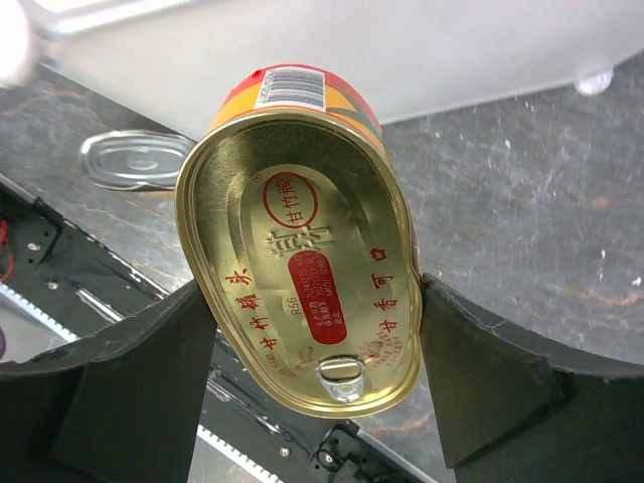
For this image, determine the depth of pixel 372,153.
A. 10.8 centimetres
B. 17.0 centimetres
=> A
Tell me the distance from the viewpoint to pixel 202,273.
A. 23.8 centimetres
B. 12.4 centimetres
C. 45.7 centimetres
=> B
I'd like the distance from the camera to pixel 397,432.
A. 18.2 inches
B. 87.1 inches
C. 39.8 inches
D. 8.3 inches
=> A
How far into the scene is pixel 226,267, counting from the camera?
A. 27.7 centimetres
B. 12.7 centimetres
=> B
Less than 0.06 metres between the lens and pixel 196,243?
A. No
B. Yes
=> A
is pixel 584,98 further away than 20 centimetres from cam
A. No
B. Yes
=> B
